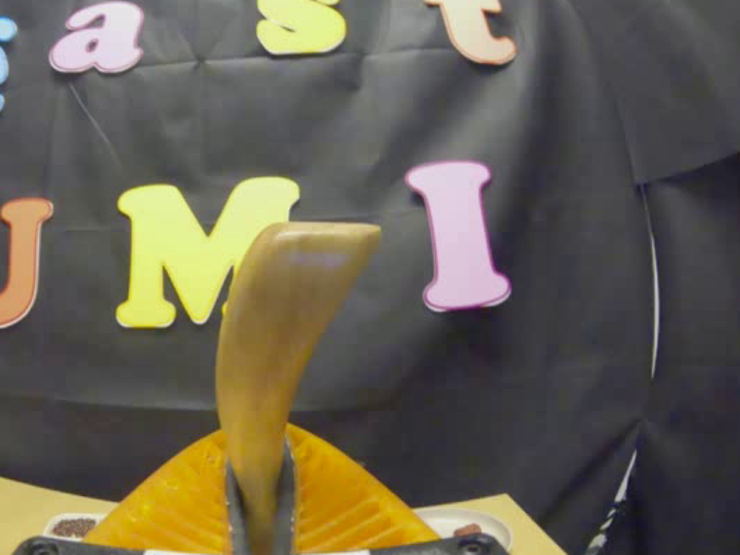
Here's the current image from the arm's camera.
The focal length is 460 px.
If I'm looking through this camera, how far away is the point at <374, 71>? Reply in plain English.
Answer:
It's roughly 888 millimeters from the lens.
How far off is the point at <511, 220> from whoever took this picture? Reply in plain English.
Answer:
859 millimeters, roughly.
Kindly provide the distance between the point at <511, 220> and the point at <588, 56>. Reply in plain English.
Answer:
Roughly 602 millimeters in a straight line.
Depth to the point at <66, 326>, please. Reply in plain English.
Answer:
Close to 697 millimeters.
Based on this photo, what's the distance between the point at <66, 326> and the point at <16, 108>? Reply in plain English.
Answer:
Best guess: 590 millimeters.
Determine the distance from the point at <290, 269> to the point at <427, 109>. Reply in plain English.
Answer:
About 891 millimeters, straight-line.
